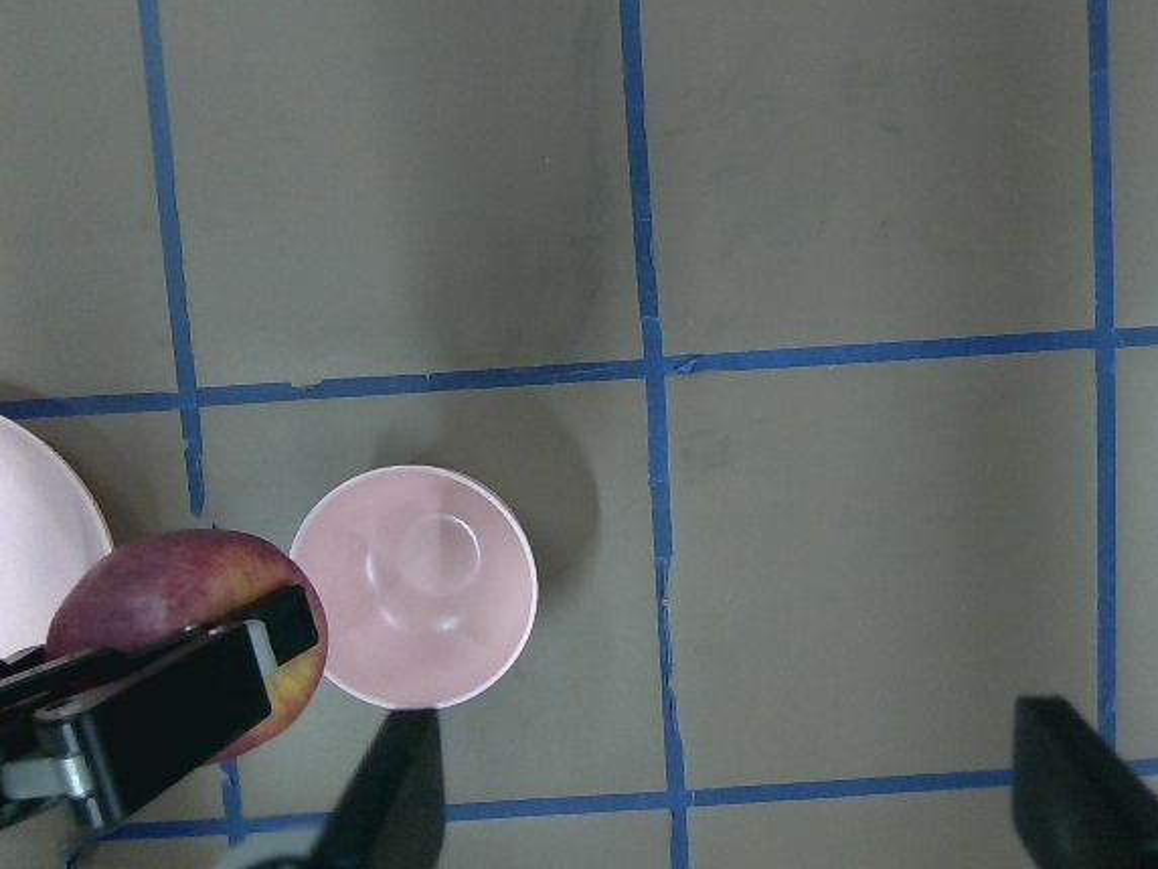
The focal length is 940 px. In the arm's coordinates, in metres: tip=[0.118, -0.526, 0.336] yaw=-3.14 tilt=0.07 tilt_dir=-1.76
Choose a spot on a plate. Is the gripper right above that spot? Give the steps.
Plate: pixel (416, 560)
Where the gripper would land: (672, 471)
Error right in the image ≈ -0.137 m
Error up in the image ≈ -0.044 m
Image right, in the arm's axes = (cos(yaw), sin(yaw)) = (cos(-3.14), sin(-3.14)) = (-1.000, -0.002)
Image up, in the arm's axes = (-sin(yaw), cos(yaw)) = (0.002, -1.000)
Move = error right · image right + error up · image up = -0.137 · (-1.000, -0.002) + (-0.044) · (0.002, -1.000) = (0.137, 0.044) m
New position = tip + move = (0.118, -0.526) + (0.137, 0.044) = (0.255, -0.482) m
Distance to move = √(0.137² + 0.044²) = 0.144 m
Lined up (within 0.02 m)? 0.144 ≥ 0.02, so no
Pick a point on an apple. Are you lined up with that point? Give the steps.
Apple: pixel (154, 586)
Where the gripper would land: (672, 471)
Error right in the image ≈ -0.161 m
Error up in the image ≈ -0.003 m
Image right, in the arm's axes = (cos(yaw), sin(yaw)) = (cos(-3.14), sin(-3.14)) = (-1.000, -0.002)
Image up, in the arm's axes = (-sin(yaw), cos(yaw)) = (0.002, -1.000)
Move = error right · image right + error up · image up = -0.161 · (-1.000, -0.002) + (-0.003) · (0.002, -1.000) = (0.161, 0.003) m
New position = tip + move = (0.118, -0.526) + (0.161, 0.003) = (0.279, -0.523) m
Distance to move = √(0.161² + 0.003²) = 0.161 m
Lined up (within 0.02 m)? 0.161 ≥ 0.02, so no
